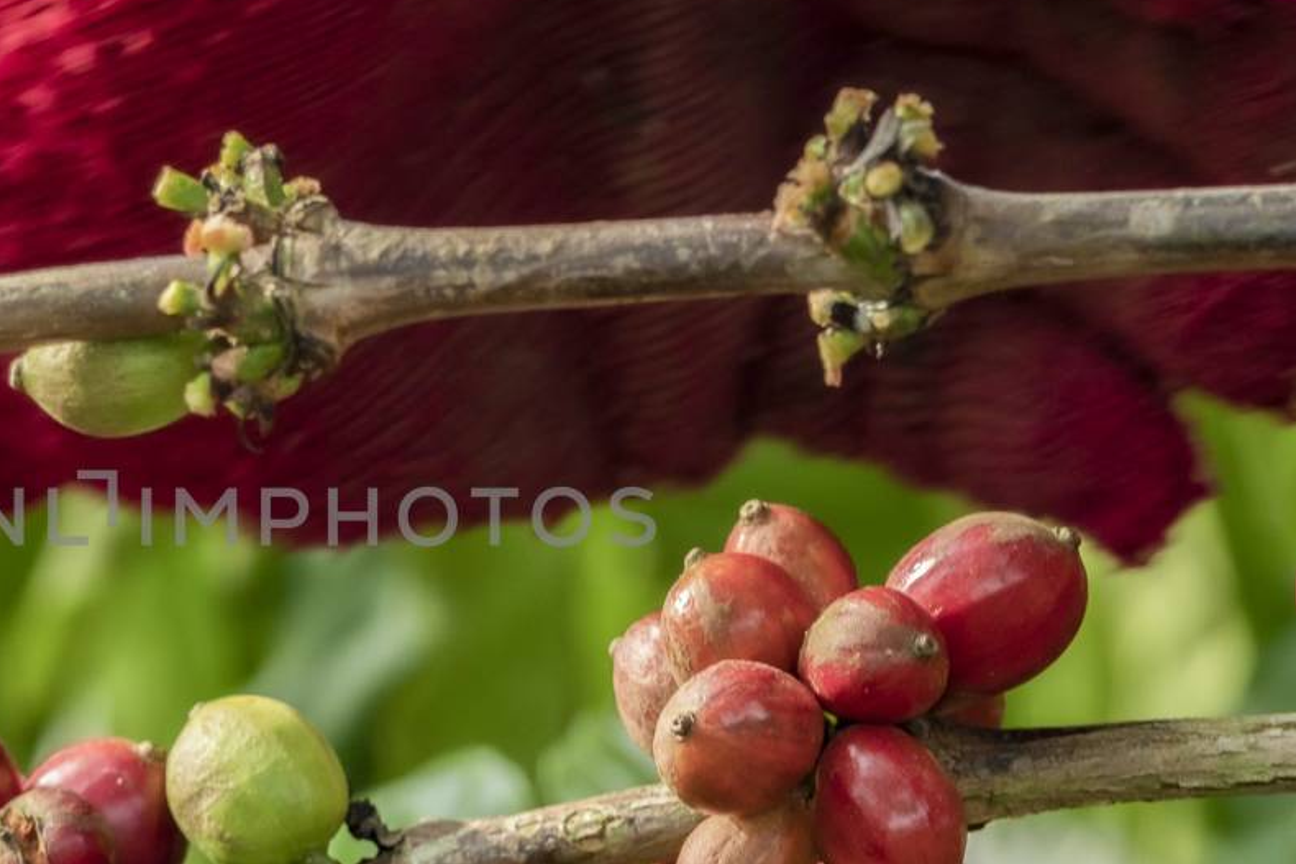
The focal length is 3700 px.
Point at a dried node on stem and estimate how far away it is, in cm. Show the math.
Location: (867, 220)
Opposite edges: (835, 386), (871, 92)
Apparent size = √((871 - 835)² + (386 - 92)²) = 296 px
True size ≈ 2.4 cm
Depth = focal length · true size / apparent size = 3700 · 2.4 / 296 = 30.0 cm
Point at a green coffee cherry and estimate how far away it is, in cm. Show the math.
Location: (110, 382)
Opposite edges: (10, 386), (189, 377)
Apparent size = √((189 - 10)² + (386 - 377)²) = 179 px
True size ≈ 1.5 cm
Depth = focal length · true size / apparent size = 3700 · 1.5 / 179 = 31.0 cm
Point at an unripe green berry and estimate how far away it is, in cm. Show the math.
Location: (255, 787)
Opposite edges: (194, 710), (307, 863)
Apparent size = √((307 - 194)² + (863 - 710)²) = 190 px
True size ≈ 1.6 cm
Depth = focal length · true size / apparent size = 3700 · 1.6 / 190 = 31.2 cm
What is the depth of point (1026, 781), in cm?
31.2
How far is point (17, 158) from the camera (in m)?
0.39
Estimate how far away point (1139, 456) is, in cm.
39.6
